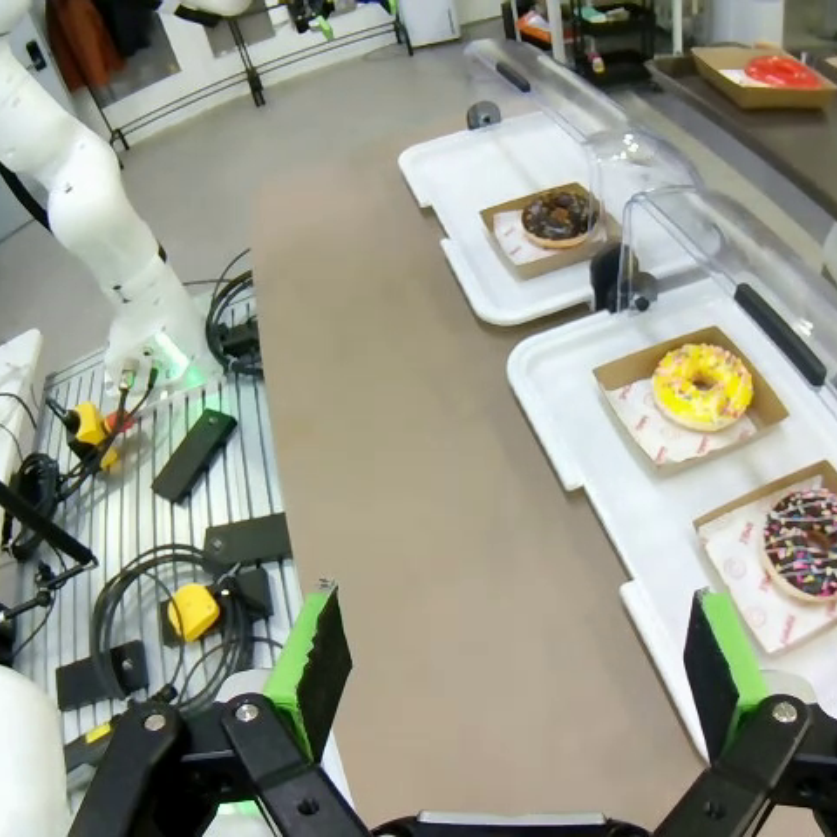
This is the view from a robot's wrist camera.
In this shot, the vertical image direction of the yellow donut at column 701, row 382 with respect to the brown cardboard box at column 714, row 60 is down.
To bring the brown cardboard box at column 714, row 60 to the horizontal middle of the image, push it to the left.
